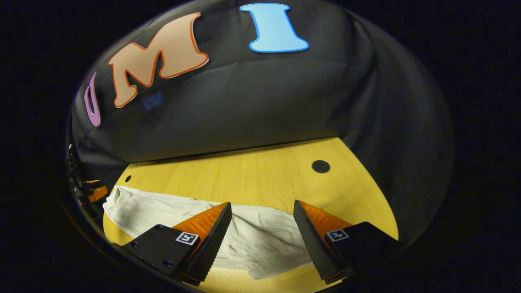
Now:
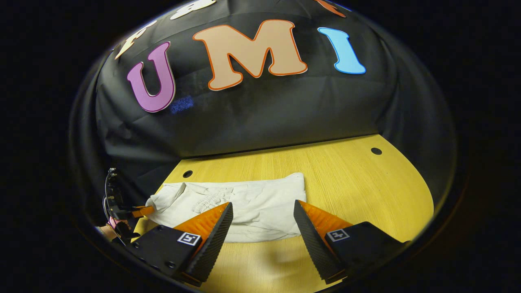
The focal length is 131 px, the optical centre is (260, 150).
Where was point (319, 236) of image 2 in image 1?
on the gripper
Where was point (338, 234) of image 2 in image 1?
on the gripper
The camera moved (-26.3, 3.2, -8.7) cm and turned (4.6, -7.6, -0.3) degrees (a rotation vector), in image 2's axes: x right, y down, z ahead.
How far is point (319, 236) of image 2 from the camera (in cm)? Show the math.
In image 1: it moves with the camera, so can't triangulate
Depth by eye ~ 7.2 cm
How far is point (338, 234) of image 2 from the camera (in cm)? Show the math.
In image 1: it moves with the camera, so can't triangulate
Depth by eye ~ 6.3 cm
